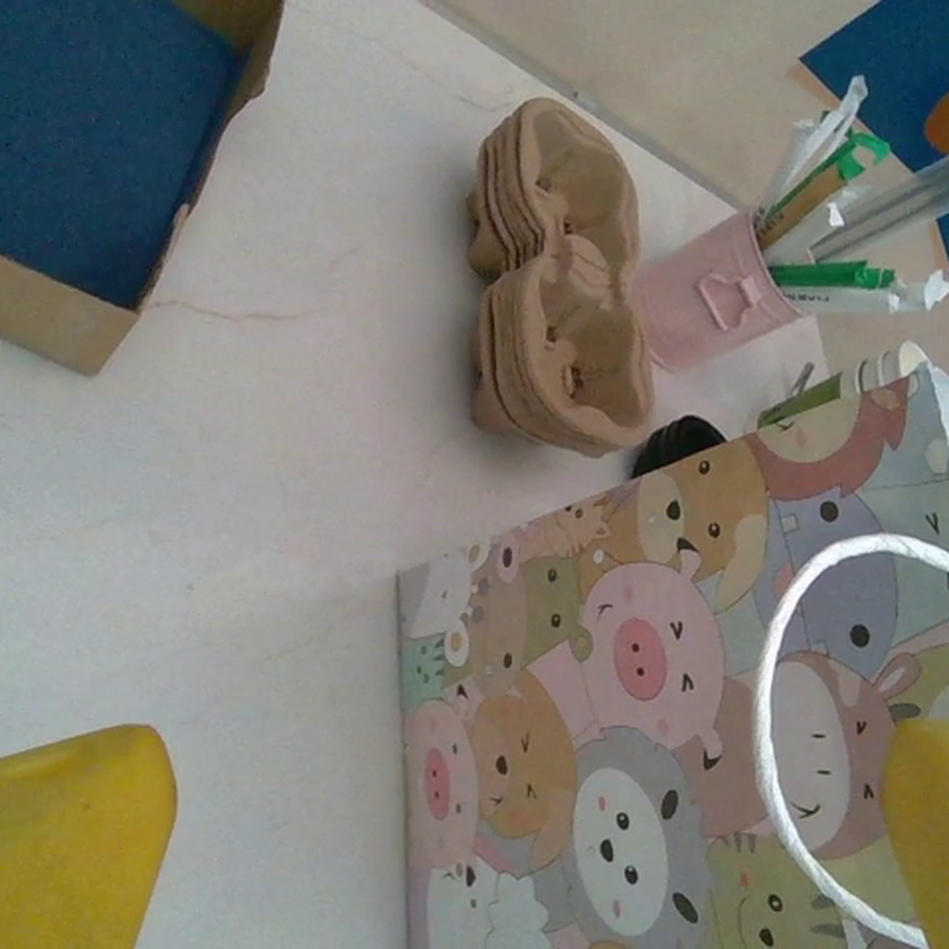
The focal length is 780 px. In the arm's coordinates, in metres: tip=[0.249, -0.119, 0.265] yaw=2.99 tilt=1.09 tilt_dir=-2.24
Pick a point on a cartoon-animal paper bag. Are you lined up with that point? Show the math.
Cartoon-animal paper bag: pixel (671, 730)
Going straight down, the gripper lands at: (24, 807)
Offset right in the image: about 0.145 m
Offset up in the image: about 0.021 m
Image right, in the arm's axes = (cos(yaw), sin(yaw)) = (cos(2.99), sin(2.99)) = (-0.989, 0.151)
Image up, in the arm's axes = (-sin(yaw), cos(yaw)) = (-0.151, -0.989)
Move = offset right * image right + offset up * image up = 0.145 * (-0.989, 0.151) + 0.021 * (-0.151, -0.989) = (-0.147, 0.001) m
New position = tip + move = (0.249, -0.119) + (-0.147, 0.001) = (0.102, -0.118) m
Length of the move = sqrt((-0.147)^2 + 0.001^2) = 0.147 m
Lined up (within 0.02 m)? 0.147 >= 0.02, so no
